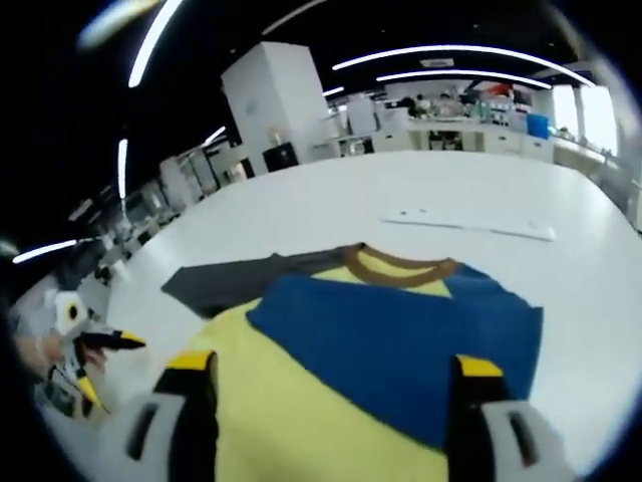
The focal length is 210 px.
How much farther the point at <260, 145> is than the point at <469, 296> from the camera: 2.199 metres.
From where the picture was taken, the point at <233, 195> is about 1.013 metres away.
The range from the camera to the point at <427, 252> is 0.254 metres.
